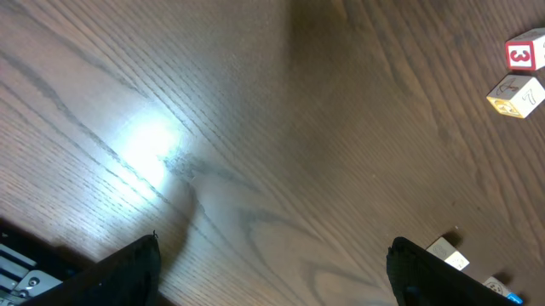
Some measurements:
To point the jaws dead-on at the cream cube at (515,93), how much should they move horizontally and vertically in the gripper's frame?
Roughly 23.9 centimetres to the right and 0.6 centimetres up.

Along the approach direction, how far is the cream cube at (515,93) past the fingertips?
That'd be 20.0 centimetres.

